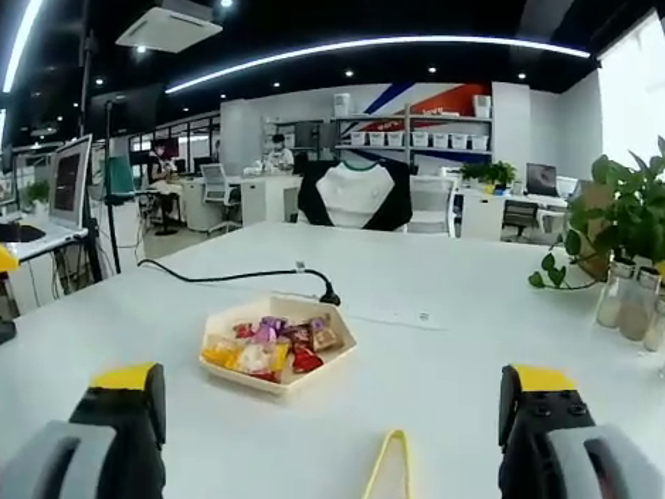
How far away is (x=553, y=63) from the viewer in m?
2.811

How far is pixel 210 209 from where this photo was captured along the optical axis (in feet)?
12.799

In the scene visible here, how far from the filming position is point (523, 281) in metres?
0.589

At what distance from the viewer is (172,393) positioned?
28.7cm

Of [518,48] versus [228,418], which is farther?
[518,48]

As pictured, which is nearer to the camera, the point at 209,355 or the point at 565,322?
the point at 209,355

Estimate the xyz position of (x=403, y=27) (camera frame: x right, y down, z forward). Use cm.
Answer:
(90.1, -277.7, 291.9)

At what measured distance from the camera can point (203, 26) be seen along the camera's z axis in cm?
217.3

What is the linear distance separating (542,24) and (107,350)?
4078mm

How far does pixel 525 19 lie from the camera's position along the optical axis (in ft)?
6.516

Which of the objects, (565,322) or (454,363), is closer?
(454,363)

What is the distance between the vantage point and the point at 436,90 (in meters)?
4.355

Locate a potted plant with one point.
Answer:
(641, 230)

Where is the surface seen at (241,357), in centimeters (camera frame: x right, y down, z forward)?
(-10.2, 12.4, 31.3)

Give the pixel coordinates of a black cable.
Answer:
[237, 277]

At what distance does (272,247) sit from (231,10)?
10.837ft

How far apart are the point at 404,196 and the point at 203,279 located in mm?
792

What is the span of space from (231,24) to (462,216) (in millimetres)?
3513

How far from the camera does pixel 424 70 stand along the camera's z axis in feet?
13.820
